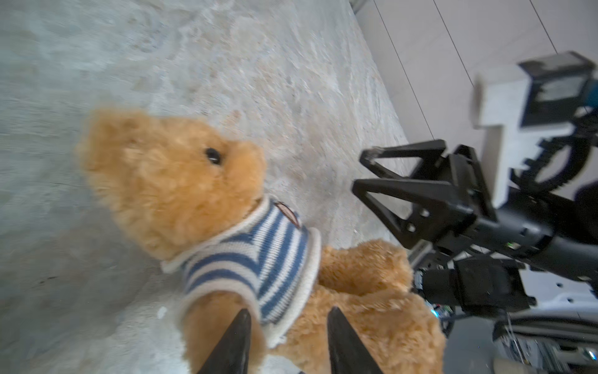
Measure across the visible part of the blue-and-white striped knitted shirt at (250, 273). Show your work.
Actual span ≈ 7.9 cm
Edge pixels: (224, 232), (287, 329)
Span in the image = √((287 − 224)² + (329 − 232)²) = 116 px
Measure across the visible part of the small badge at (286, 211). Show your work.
Actual span ≈ 3.4 cm
Edge pixels: (277, 201), (300, 225)
Span in the image = √((300 − 277)² + (225 − 201)²) = 33 px
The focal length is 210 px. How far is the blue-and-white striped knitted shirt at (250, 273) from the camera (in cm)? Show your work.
Depth = focal length × actual span ÷ span in the image = 210 × 7.9 ÷ 116 = 14.3 cm
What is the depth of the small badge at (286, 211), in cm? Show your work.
Depth = focal length × actual span ÷ span in the image = 210 × 3.4 ÷ 33 = 21.6 cm
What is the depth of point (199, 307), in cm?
11.7
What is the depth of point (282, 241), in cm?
16.9
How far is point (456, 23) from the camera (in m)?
0.546
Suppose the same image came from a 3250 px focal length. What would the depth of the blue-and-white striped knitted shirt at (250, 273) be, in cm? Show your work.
Depth = focal length × actual span ÷ span in the image = 3250 × 7.9 ÷ 116 = 221.3 cm
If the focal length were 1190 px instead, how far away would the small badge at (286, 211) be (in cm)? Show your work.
Depth = focal length × actual span ÷ span in the image = 1190 × 3.4 ÷ 33 = 122.6 cm
